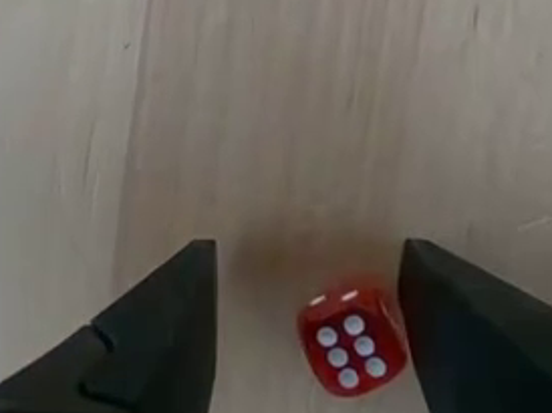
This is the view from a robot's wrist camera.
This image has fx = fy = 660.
> Tell me the distance from the viewpoint to the small red die.
10.2 cm
> What gripper opening do I need for the small red die?
1.5 cm
